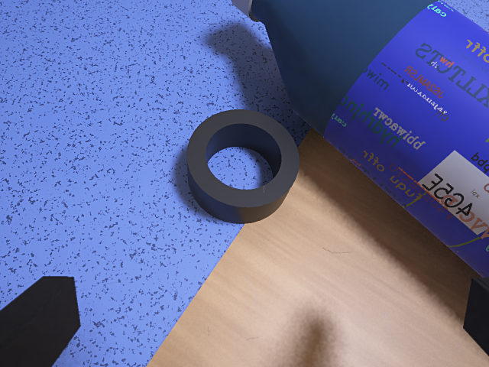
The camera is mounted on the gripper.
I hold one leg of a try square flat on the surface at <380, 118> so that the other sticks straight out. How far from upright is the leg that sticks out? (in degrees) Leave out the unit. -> 69
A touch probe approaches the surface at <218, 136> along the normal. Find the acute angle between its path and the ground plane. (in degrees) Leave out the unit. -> 1
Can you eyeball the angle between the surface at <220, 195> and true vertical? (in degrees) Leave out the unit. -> 90
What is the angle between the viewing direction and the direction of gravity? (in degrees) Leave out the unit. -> 27
